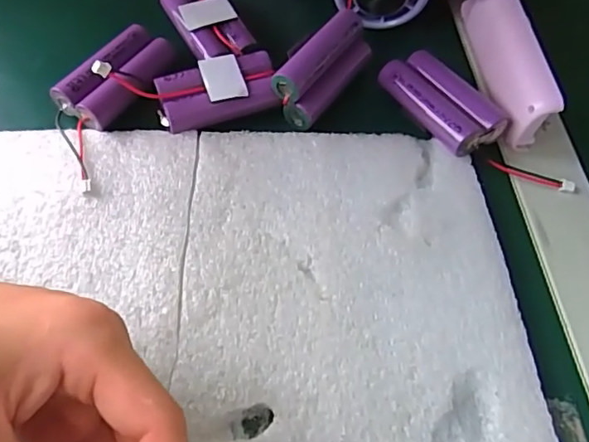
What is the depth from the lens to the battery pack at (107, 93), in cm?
29.7
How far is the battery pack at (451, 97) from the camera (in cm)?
29.4
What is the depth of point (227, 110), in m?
0.288
